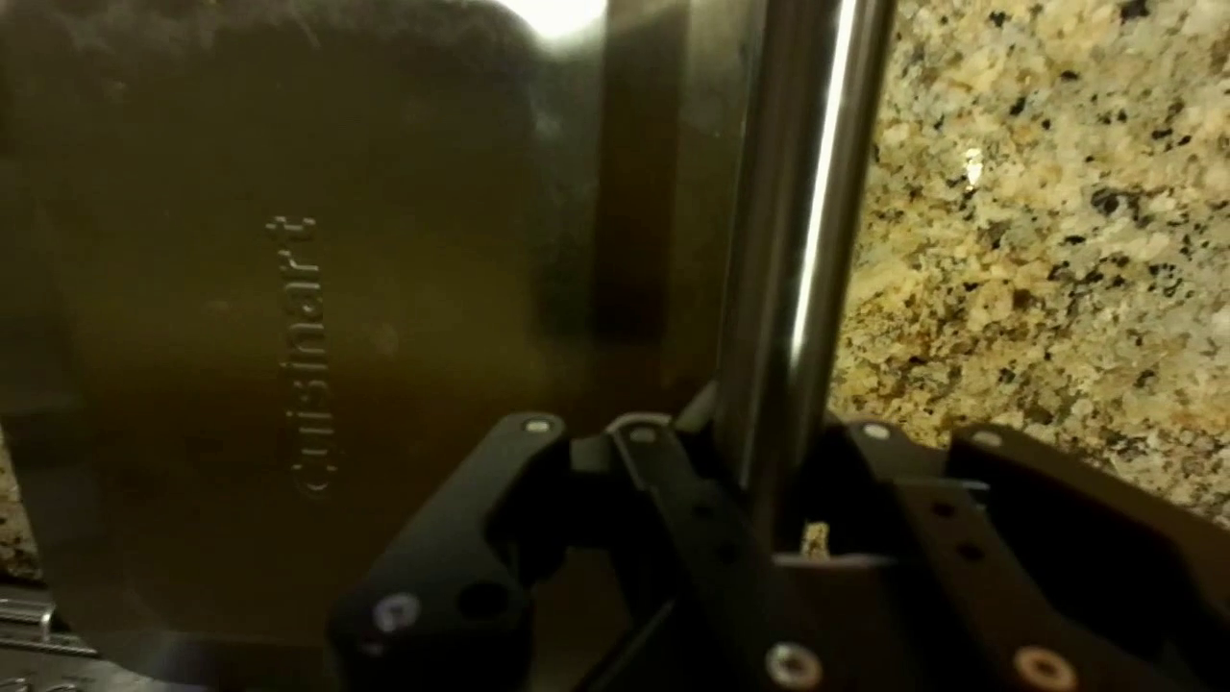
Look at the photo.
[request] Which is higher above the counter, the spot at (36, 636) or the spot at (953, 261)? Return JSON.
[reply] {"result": "spot at (36, 636)"}
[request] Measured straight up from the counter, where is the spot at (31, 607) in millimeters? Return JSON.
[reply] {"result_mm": 41}
